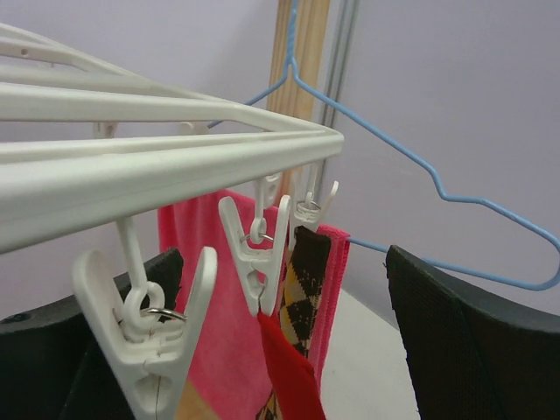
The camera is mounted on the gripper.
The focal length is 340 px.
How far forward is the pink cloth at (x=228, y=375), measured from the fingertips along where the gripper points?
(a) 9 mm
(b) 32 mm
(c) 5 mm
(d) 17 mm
b

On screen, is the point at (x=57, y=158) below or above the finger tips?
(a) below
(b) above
b

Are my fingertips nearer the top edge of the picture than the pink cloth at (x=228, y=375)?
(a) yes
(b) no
a

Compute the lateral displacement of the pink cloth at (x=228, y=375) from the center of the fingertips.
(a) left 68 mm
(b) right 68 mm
a

